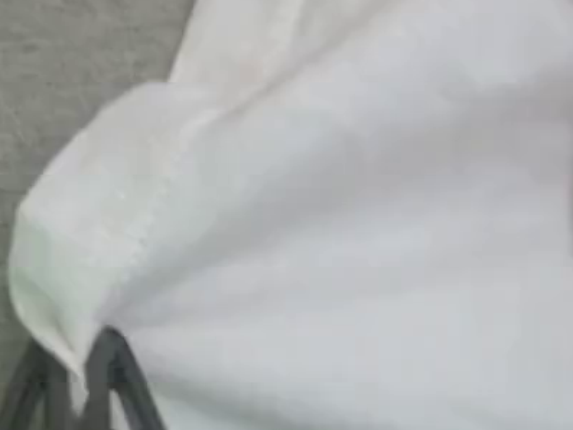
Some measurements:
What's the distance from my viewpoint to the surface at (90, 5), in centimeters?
13.3 centimeters.

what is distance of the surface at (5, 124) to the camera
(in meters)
About 0.119 meters.

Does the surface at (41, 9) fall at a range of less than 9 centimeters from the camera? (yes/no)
No.

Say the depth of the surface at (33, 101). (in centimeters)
Its depth is about 12.2 centimeters.

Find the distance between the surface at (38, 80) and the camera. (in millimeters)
Roughly 124 millimeters.

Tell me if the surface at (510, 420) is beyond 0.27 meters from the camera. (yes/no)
No.

